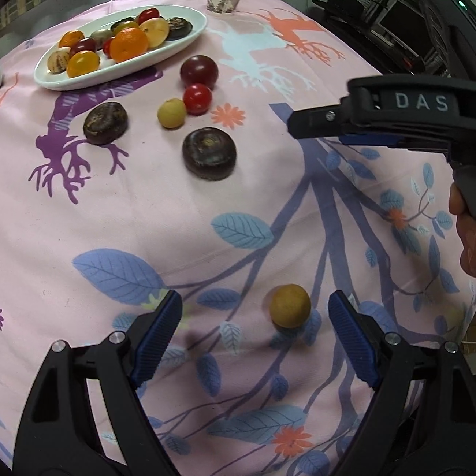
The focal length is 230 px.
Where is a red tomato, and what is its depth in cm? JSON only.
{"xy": [197, 98], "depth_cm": 16.8}
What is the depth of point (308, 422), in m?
0.12
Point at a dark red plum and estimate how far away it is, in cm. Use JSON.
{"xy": [199, 70], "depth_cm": 16.5}
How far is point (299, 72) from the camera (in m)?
0.24
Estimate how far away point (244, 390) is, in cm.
12.2
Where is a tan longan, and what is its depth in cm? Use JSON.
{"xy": [290, 305], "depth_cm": 13.2}
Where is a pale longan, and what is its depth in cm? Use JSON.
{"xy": [171, 113], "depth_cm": 15.9}
